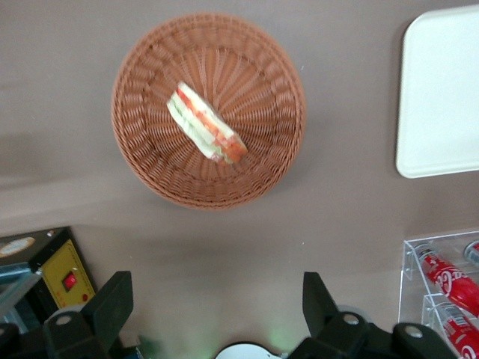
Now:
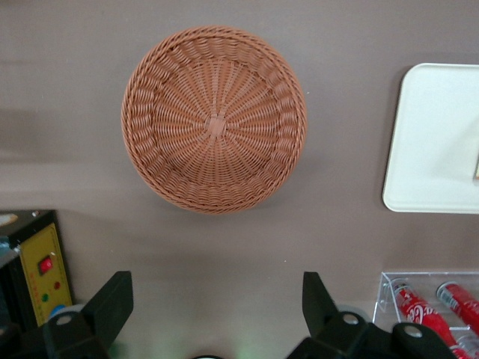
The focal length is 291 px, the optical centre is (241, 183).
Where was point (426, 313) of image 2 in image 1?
[455, 277]
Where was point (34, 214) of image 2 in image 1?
[49, 234]
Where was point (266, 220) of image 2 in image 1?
[278, 205]
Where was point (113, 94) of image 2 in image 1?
[102, 103]
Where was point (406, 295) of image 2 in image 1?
[432, 261]
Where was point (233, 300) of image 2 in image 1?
[257, 287]
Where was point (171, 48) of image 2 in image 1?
[151, 46]
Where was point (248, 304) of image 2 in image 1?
[272, 289]
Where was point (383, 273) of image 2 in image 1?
[406, 241]
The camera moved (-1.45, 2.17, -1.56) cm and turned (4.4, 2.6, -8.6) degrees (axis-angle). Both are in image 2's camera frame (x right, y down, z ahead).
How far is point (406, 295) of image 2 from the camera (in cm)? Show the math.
Same point in image 1: (432, 261)
Lens distortion: small
Corrected for the turn = (432, 261) rotated by (-4.4, -2.6, 8.6) degrees = (403, 310)
Shift in y = 310 − 295 = 15 px
Pixels from centre = 310 − 183 = 127 px
Depth = (focal length × move down − pixels from centre × move ahead) ÷ shift = (291 × 2.17 − 127 × (-1.56)) ÷ 15 = (631.47 − (-198.12)) ÷ 15 = 829.59 ÷ 15 = 55.3 cm
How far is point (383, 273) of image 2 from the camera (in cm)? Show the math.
Same point in image 1: (406, 241)
Lens distortion: small
Corrected for the turn = (406, 241) rotated by (-4.4, -2.6, 8.6) degrees = (380, 286)
Shift in y = 286 − 273 = 13 px
Pixels from centre = 286 − 183 = 103 px
Depth = (focal length × move down − pixels from centre × move ahead) ÷ shift = (291 × 2.17 − 103 × (-1.56)) ÷ 13 = (631.47 − (-160.68)) ÷ 13 = 792.15 ÷ 13 = 60.9 cm
